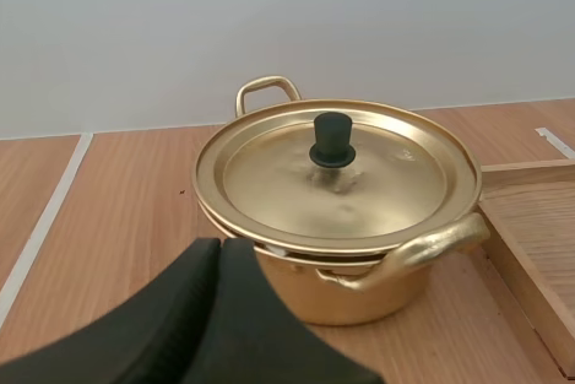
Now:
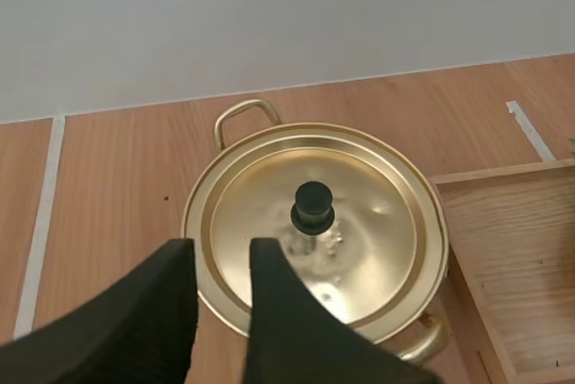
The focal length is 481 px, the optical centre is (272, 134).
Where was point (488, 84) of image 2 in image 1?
[515, 116]
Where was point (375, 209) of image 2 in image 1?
[399, 155]
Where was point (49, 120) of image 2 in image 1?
[77, 136]
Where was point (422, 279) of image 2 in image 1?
[450, 205]
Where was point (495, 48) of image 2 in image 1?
[518, 85]
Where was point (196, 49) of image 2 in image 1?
[225, 66]
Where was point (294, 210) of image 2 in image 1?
[314, 148]
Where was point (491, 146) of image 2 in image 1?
[524, 159]
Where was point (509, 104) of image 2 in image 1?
[539, 130]
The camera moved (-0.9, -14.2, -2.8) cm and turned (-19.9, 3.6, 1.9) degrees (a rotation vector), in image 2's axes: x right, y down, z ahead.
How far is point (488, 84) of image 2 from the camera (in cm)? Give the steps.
Match in image 1: (515, 116)
Lens distortion: small
With the camera's turn undone = (515, 116) rotated by (19.9, -3.6, -1.9) degrees = (492, -66)
Parallax in y = -66 - 84 = -150 px
Pixels from centre = -66 - 134 = -200 px
Depth = (focal length × move down - pixels from centre × move ahead) / parallax = (481 × (-14.2) - (-200) × (-2.8)) / (-150) = (-6830.2 - 560) / (-150) = -7390.2 / (-150) = 49.3 cm
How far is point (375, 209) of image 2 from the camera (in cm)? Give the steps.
Match in image 1: (399, 155)
Lens distortion: small
With the camera's turn undone = (399, 155) rotated by (19.9, -3.6, -1.9) degrees = (370, -20)
Parallax in y = -20 - 209 = -229 px
Pixels from centre = -20 - 134 = -154 px
Depth = (focal length × move down - pixels from centre × move ahead) / parallax = (481 × (-14.2) - (-154) × (-2.8)) / (-229) = (-6830.2 - 431.2) / (-229) = -7261.4 / (-229) = 31.7 cm
